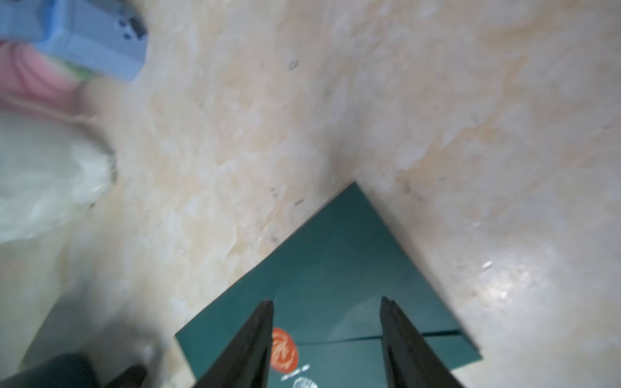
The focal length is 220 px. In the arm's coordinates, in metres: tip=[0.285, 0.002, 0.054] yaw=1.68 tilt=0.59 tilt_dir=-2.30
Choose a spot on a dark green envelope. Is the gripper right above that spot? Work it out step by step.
Dark green envelope: pixel (326, 276)
Going straight down, the gripper lands at: (350, 272)
Gap right in the image ≈ -0.017 m
Gap up in the image ≈ -0.005 m
Image right, in the arm's axes = (cos(yaw), sin(yaw)) = (cos(1.68), sin(1.68)) = (-0.109, 0.994)
Image up, in the arm's axes = (-sin(yaw), cos(yaw)) = (-0.994, -0.109)
Move = gap right · image right + gap up · image up = -0.017 · (-0.109, 0.994) + (-0.005) · (-0.994, -0.109) = (0.007, -0.016) m
Goal = tip + move = (0.285, 0.002) + (0.007, -0.016) = (0.292, -0.014) m
Distance to move = √(0.007² + (-0.016)²) = 0.017 m
Lined up (within 0.02 m)? 0.017 < 0.02, so yes
